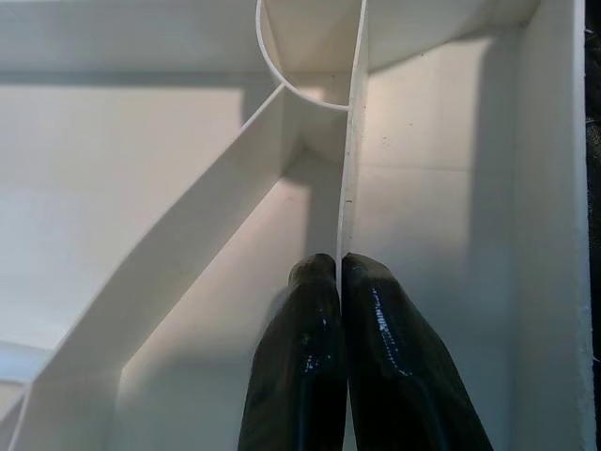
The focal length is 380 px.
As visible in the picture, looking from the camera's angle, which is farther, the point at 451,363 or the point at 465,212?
the point at 465,212

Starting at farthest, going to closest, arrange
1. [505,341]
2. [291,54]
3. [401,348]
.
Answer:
[291,54]
[505,341]
[401,348]

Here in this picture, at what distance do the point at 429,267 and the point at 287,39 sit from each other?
0.296 ft

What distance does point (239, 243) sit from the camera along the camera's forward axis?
136 mm

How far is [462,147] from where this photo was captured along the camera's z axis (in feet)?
0.426

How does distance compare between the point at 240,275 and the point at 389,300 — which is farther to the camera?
the point at 240,275

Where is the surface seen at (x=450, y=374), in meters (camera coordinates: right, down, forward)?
(0.024, 0.025, 0.063)

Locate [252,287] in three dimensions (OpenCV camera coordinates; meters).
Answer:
(-0.017, 0.022, 0.131)

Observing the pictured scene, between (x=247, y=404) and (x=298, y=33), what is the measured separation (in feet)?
0.376

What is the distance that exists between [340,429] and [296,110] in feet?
0.303

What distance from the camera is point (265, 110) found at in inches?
4.71

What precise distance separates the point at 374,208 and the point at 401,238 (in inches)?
0.54

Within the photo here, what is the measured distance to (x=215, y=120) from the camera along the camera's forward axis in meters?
0.158

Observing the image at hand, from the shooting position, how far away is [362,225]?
0.419 ft

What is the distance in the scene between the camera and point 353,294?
0.250 feet

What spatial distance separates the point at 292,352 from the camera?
6.2 cm

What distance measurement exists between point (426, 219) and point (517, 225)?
0.087 ft

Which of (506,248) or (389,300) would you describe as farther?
(506,248)

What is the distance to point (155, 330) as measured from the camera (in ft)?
0.426

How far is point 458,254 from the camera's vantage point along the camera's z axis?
4.62 inches

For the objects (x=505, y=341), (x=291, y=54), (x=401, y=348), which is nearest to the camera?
(x=401, y=348)

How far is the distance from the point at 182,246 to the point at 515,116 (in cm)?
12.0

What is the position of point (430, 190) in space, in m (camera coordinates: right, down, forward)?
(0.042, -0.011, 0.127)
